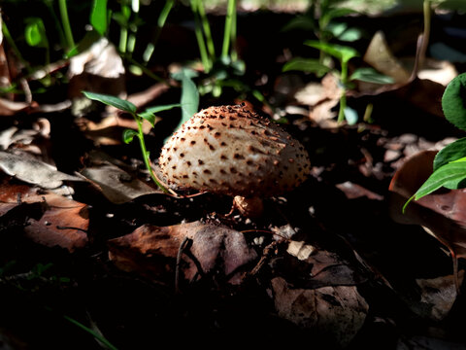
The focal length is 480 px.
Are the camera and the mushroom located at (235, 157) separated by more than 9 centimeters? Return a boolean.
True

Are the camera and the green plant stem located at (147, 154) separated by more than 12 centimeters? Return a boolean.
True

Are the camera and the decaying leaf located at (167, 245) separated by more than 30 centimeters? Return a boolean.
False

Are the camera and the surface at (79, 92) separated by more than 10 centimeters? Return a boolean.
True

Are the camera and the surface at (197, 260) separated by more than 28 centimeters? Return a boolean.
False

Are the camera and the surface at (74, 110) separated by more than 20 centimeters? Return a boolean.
True

